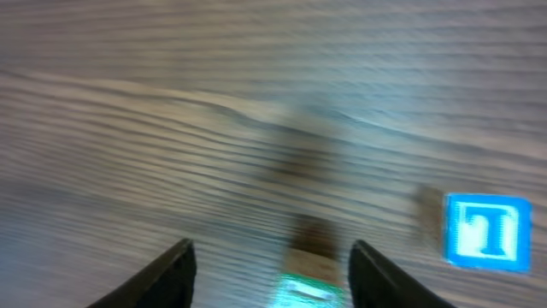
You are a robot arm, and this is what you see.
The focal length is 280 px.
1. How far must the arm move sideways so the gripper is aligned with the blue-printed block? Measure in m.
0.088 meters to the right
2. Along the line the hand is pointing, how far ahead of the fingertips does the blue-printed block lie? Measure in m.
Around 0.019 meters
